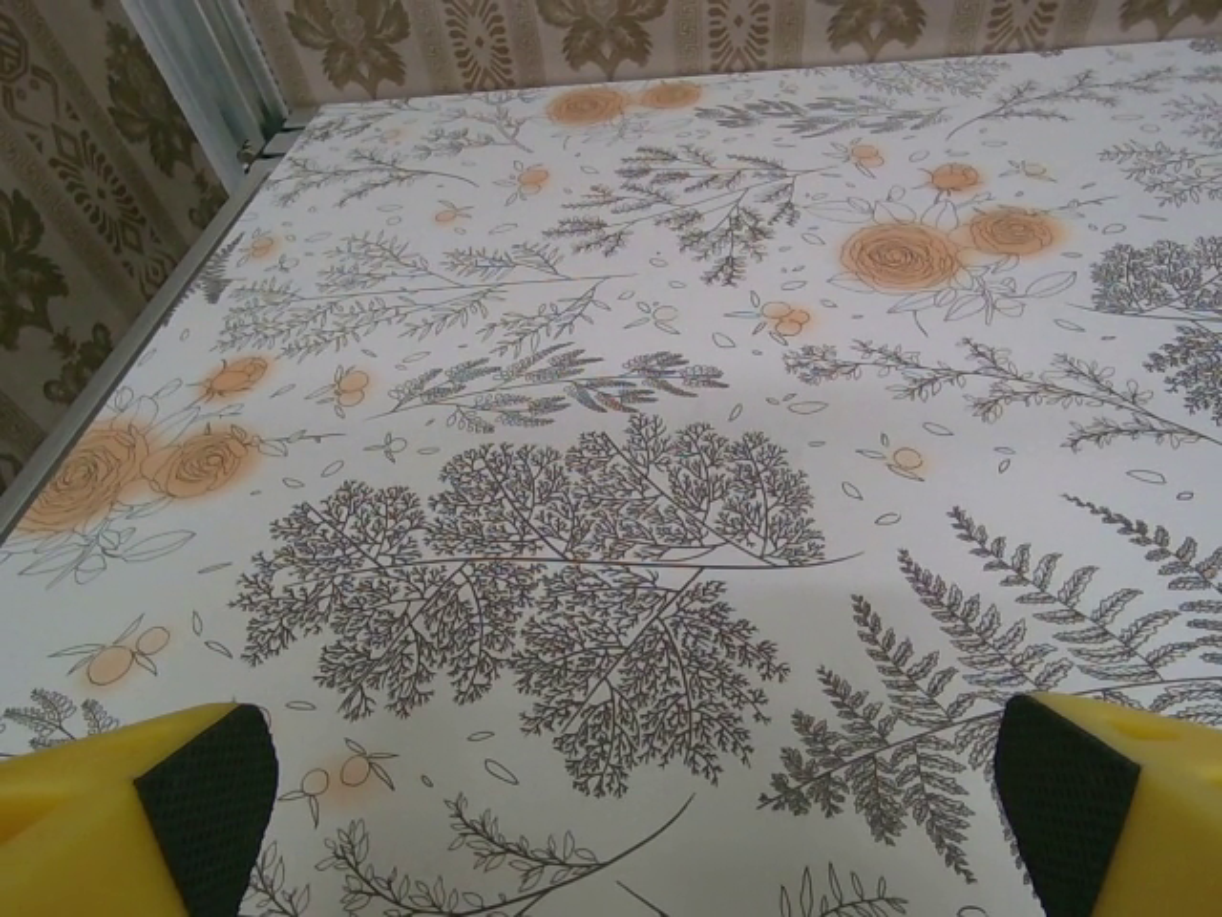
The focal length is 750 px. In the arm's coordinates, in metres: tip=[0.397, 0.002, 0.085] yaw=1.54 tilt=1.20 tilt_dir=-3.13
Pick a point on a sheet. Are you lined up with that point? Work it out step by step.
Sheet: pixel (631, 463)
Spot straight below the gripper: (667, 875)
Gap right in the picture ≈ -0.004 m
Gap up in the picture ≈ 0.106 m
Picture right, in the arm's axes = (cos(yaw), sin(yaw)) = (cos(1.54), sin(1.54)) = (0.031, 1.000)
Picture up, in the arm's axes = (-sin(yaw), cos(yaw)) = (-1.000, 0.031)
Move = gap right × picture right + gap up × picture up = -0.004 × (0.031, 1.000) + 0.106 × (-1.000, 0.031) = (-0.106, -0.001) m
Goal = tip + move = (0.397, 0.002) + (-0.106, -0.001) = (0.291, 0.001) m
Distance to move = √((-0.106)² + (-0.001)²) = 0.106 m
Lined up (within 0.02 m)? 0.106 ≥ 0.02, so no
